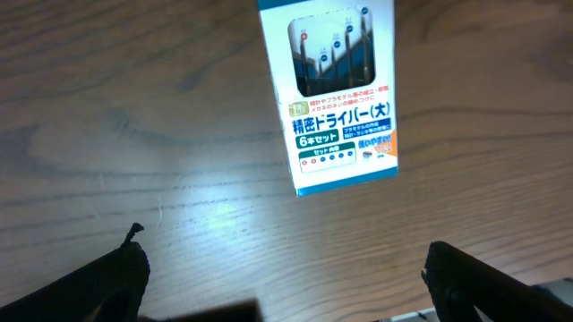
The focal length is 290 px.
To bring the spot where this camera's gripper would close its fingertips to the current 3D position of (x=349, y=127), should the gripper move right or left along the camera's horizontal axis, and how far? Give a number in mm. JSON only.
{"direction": "right", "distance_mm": 43}

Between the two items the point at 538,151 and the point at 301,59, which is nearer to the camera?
the point at 301,59

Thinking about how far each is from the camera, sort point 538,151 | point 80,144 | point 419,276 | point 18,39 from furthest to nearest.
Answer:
point 419,276 → point 538,151 → point 80,144 → point 18,39

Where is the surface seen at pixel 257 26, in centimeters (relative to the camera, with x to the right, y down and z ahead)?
(-1.6, -8.3, 18.1)

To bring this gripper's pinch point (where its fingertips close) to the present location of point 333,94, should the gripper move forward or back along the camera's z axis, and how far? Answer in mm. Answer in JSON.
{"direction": "forward", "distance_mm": 84}

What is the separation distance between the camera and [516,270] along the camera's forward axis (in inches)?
11.61

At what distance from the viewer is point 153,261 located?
242mm

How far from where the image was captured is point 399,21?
188 mm

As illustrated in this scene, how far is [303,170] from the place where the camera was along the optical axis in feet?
0.65

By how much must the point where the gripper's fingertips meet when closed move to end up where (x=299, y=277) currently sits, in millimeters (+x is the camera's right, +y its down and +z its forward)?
(15, 74, 172)

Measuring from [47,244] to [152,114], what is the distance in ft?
0.46

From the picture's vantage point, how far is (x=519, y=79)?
21.2 cm

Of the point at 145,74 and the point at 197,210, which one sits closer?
the point at 145,74

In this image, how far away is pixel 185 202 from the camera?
0.734ft

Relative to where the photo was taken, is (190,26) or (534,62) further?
(534,62)

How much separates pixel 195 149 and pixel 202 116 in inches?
0.99

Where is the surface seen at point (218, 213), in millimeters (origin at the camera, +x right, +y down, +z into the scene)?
(-51, 43, 231)

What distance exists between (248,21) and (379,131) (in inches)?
4.28

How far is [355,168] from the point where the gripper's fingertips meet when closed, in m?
0.12

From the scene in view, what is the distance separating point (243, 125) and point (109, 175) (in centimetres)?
10.4

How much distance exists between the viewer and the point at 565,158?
0.25 m

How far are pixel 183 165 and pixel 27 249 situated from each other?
0.14 meters

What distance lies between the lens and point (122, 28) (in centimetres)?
17.3

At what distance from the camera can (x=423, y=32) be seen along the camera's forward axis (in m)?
0.19

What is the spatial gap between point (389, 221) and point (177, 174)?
0.587ft

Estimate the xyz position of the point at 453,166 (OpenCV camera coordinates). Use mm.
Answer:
(139, 6, 237)

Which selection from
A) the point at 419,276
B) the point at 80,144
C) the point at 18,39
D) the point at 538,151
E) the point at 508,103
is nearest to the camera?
the point at 18,39
